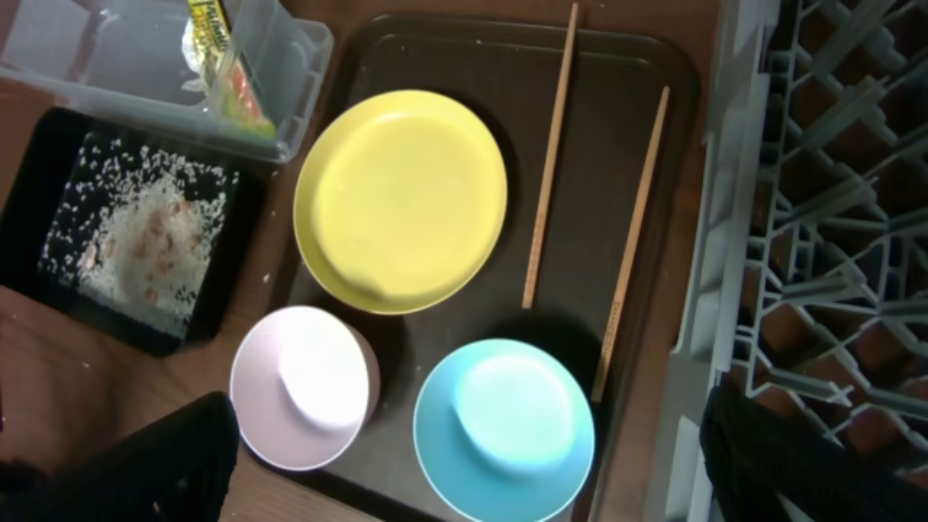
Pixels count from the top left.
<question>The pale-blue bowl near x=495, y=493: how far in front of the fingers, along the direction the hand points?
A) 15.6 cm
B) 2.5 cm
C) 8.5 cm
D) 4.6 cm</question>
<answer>A) 15.6 cm</answer>
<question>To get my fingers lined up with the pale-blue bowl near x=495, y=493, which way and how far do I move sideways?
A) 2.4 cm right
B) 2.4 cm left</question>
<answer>A) 2.4 cm right</answer>
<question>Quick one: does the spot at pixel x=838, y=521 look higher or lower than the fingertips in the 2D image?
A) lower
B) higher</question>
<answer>A) lower</answer>
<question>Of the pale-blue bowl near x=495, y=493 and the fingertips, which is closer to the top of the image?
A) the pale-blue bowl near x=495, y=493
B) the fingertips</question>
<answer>B) the fingertips</answer>
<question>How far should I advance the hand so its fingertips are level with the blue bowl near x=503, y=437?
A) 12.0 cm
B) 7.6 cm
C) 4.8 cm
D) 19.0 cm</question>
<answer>D) 19.0 cm</answer>
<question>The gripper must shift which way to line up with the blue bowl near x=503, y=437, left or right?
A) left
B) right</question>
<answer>B) right</answer>
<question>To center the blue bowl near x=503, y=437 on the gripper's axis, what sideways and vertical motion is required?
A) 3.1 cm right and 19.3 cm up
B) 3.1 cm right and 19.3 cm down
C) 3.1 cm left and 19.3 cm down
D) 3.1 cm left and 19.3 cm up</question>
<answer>B) 3.1 cm right and 19.3 cm down</answer>
